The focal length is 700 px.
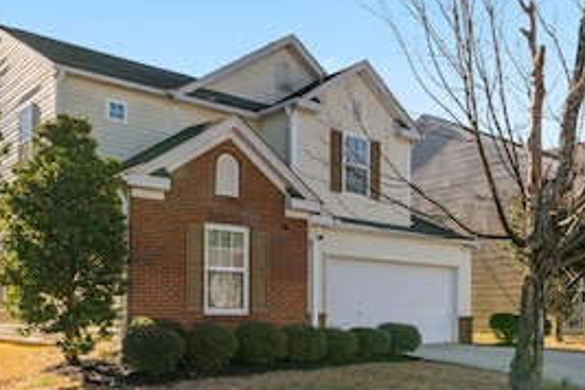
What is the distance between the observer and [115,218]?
1091 cm

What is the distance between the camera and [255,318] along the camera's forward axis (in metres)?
13.3

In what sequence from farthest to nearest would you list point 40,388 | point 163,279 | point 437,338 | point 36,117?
point 437,338 > point 36,117 > point 163,279 > point 40,388

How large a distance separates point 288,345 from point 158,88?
6.71 m

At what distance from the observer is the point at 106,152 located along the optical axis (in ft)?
48.6

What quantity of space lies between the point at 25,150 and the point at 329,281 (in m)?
7.32

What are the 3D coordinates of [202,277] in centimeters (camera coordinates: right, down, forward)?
(-162, 152, 1274)

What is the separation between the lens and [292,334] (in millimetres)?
12237

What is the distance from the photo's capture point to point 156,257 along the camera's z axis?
40.2ft

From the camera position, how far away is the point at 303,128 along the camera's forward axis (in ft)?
55.6

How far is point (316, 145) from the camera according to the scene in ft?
56.4

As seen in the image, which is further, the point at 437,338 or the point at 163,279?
the point at 437,338

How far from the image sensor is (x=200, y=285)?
12.7 metres

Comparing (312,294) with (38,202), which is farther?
(312,294)

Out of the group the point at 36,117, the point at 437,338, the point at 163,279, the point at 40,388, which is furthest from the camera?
the point at 437,338

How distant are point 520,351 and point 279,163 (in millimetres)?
7200

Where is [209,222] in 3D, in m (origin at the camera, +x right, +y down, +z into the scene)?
(-1.53, 0.53, 13.00)

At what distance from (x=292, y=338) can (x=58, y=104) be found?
22.0 feet

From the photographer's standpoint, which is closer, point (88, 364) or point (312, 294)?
point (88, 364)

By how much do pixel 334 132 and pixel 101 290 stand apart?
27.1 ft

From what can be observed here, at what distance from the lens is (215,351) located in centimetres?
1087

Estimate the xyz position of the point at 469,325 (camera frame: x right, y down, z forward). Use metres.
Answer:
(4.95, 3.65, 19.06)

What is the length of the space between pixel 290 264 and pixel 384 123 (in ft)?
20.5
